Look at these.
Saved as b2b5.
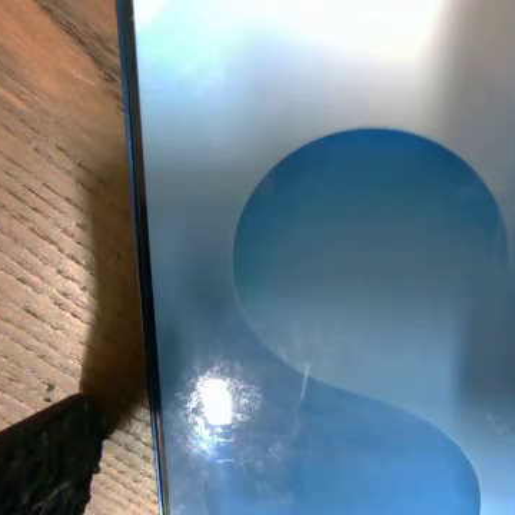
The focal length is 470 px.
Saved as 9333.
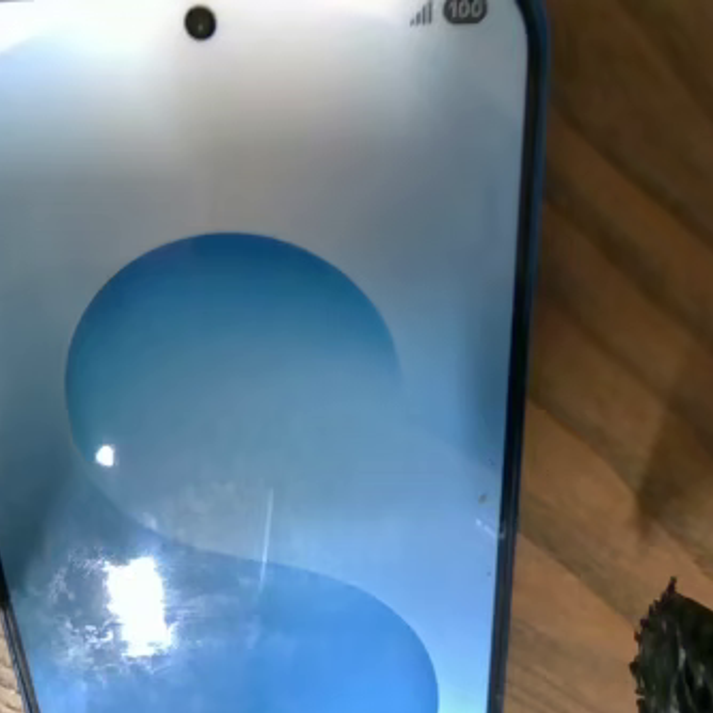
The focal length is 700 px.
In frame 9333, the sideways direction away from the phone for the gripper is right.
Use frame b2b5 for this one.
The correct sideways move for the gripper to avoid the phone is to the left.
